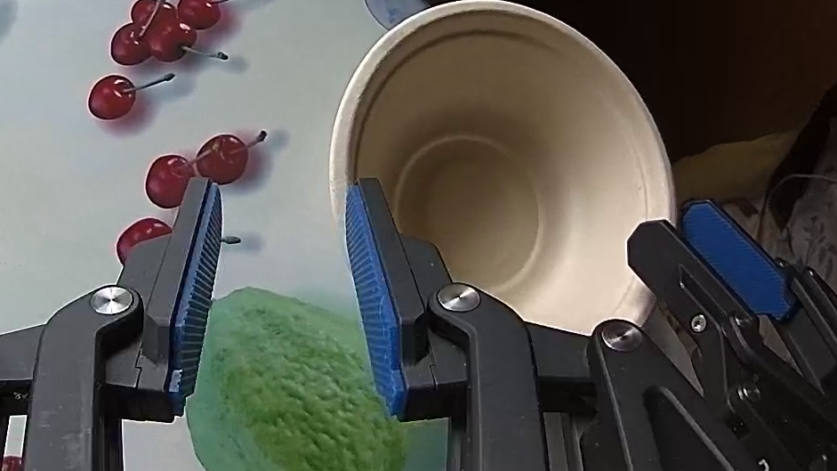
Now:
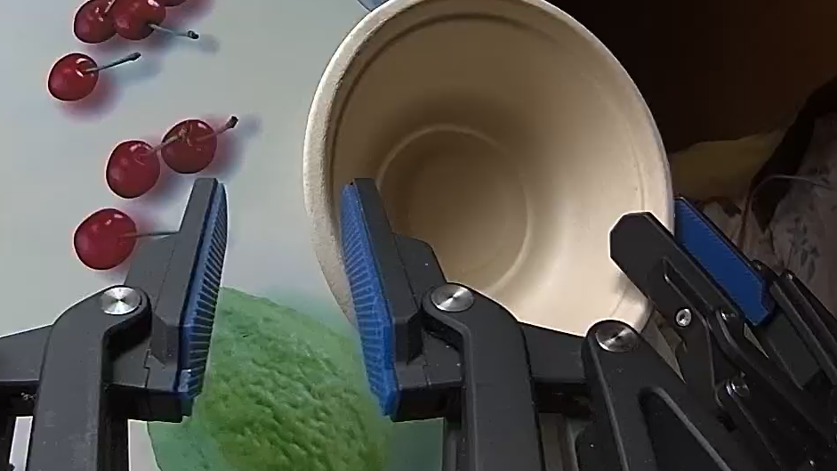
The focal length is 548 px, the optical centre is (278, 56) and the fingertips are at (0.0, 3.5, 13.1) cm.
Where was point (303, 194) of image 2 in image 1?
[330, 200]
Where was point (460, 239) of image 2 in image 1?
[474, 241]
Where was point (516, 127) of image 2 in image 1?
[527, 136]
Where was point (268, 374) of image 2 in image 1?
[298, 368]
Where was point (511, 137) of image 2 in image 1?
[522, 145]
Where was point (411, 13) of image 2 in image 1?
[426, 31]
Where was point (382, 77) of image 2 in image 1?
[399, 91]
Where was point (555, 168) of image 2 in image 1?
[564, 174]
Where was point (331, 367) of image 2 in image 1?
[357, 361]
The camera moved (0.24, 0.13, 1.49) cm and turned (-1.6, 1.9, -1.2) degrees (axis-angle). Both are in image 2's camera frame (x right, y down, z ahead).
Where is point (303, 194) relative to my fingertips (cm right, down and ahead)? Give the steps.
Same point in image 1: (330, 200)
Lens distortion: too large to triangulate
Estimated depth ≈ 13.0 cm
Right of the camera = (x − centre x) × depth / focal length = (303 − 278) × 13.0 / 548 = 0.6 cm
Down from the camera = (y − centre y) × depth / focal length = (194 − 56) × 13.0 / 548 = 3.3 cm
From the fingertips = (right, down, depth) − fingertips = (0.6, 3.3, 13.0) − (0.0, 3.5, 13.1) = (0.6, -0.2, -0.1) cm
Between the fingers? yes
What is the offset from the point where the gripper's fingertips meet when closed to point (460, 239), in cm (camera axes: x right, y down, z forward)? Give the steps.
Same point in image 1: (474, 241)
Lens distortion: too large to triangulate
Estimated depth ≈ 18.0 cm
Right of the camera ≈ 6.5 cm
Down from the camera ≈ 6.5 cm
From the fingertips = (right, down, depth) − fingertips = (6.5, 6.5, 18.0) − (0.0, 3.5, 13.1) = (6.5, 3.0, 4.9) cm
Between the fingers? no
